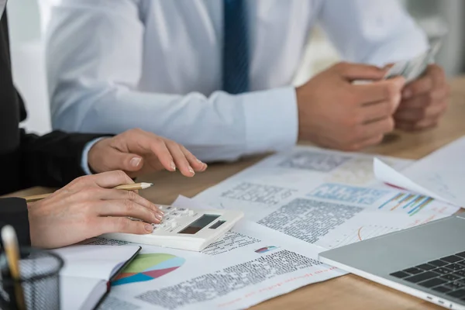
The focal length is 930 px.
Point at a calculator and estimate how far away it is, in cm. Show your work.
Pixel: (185, 228)
Opposite edges: (101, 237), (242, 215)
Apparent size = √((242 − 101)² + (237 − 215)²) = 143 px
Actual size ≈ 16.8 cm
Depth = focal length × actual size ÷ apparent size = 930 × 16.8 ÷ 143 = 109.3 cm
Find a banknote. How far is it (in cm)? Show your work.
Pixel: (414, 64)
Opposite edges: (384, 78), (440, 46)
Apparent size = √((440 − 384)² + (78 − 46)²) = 64 px
Actual size ≈ 10.5 cm
Depth = focal length × actual size ÷ apparent size = 930 × 10.5 ÷ 64 = 152.6 cm
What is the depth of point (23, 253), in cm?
87.6
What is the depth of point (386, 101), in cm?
144.7
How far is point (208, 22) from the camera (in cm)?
159.8
